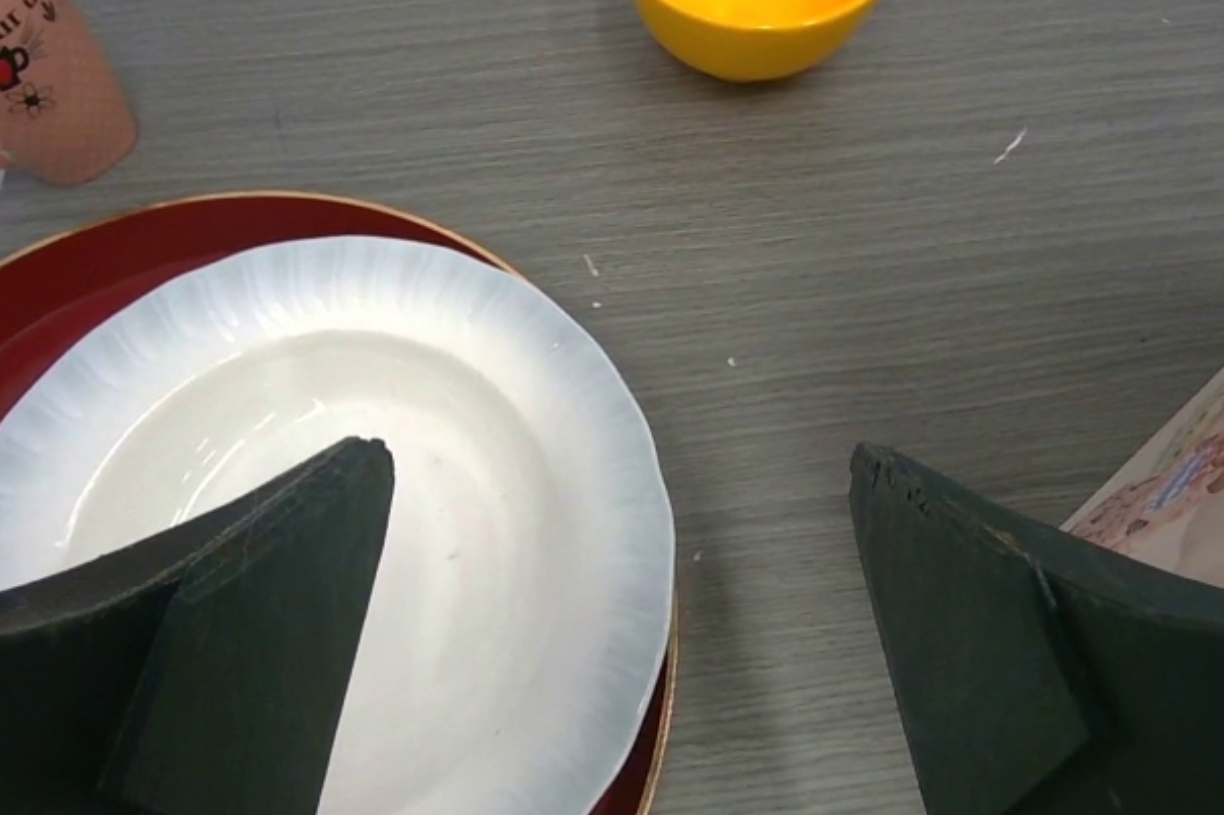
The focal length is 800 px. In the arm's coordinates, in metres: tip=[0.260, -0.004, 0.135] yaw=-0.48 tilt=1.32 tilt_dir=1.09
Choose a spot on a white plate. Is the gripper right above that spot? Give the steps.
White plate: pixel (510, 652)
Where the gripper would land: (628, 556)
Offset right in the image ~ -0.035 m
Offset up in the image ~ -0.024 m
Image right, in the arm's axes = (cos(yaw), sin(yaw)) = (cos(-0.48), sin(-0.48)) = (0.887, -0.462)
Image up, in the arm's axes = (-sin(yaw), cos(yaw)) = (0.462, 0.887)
Move = offset right * image right + offset up * image up = -0.035 * (0.887, -0.462) + (-0.024) * (0.462, 0.887) = (-0.042, -0.005) m
New position = tip + move = (0.260, -0.004) + (-0.042, -0.005) = (0.218, -0.009) m
Distance to move = sqrt((-0.042)**2 + (-0.005)**2) = 0.042 m
Lined up (within 0.02 m)? 0.042 >= 0.02, so no
